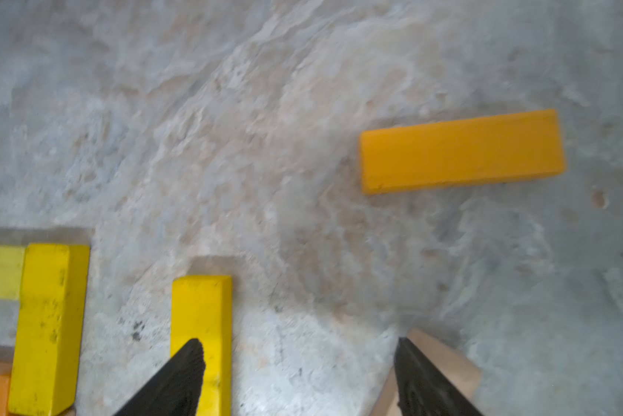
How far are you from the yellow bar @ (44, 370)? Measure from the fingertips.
Measured at the fingertips, my distance to the yellow bar @ (44, 370) is 15.9 cm.
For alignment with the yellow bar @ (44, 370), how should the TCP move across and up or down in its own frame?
To center the yellow bar @ (44, 370) on the tool axis, the gripper moves 14.6 cm left and 5.6 cm down.
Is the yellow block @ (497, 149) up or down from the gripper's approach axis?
In the gripper frame, pointing straight at the yellow block @ (497, 149) requires the gripper to move up.
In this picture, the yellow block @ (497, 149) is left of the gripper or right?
Aligning the TCP with the yellow block @ (497, 149) requires a shift to the right.
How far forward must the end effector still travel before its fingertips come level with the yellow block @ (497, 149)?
The yellow block @ (497, 149) lies ahead of the gripper tips, along the gripper axis, by 5.8 cm.
